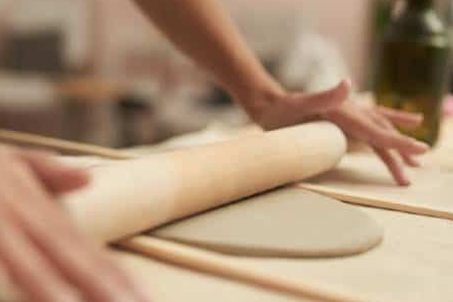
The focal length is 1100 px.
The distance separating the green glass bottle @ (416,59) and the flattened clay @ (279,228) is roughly 41 cm.
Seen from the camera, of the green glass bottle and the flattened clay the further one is the green glass bottle.
